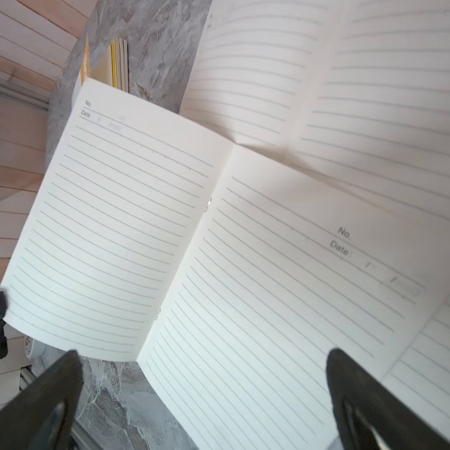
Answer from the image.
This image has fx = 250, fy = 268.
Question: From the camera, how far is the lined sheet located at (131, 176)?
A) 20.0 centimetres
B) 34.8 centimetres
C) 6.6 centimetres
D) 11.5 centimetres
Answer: A

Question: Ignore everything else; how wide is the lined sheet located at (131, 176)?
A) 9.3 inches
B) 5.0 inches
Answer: B

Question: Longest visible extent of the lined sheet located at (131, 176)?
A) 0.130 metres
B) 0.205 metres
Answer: B

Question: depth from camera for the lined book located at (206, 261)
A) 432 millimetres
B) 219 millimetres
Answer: B

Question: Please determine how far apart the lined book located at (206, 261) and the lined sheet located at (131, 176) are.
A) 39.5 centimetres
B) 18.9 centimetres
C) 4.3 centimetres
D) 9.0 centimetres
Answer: D

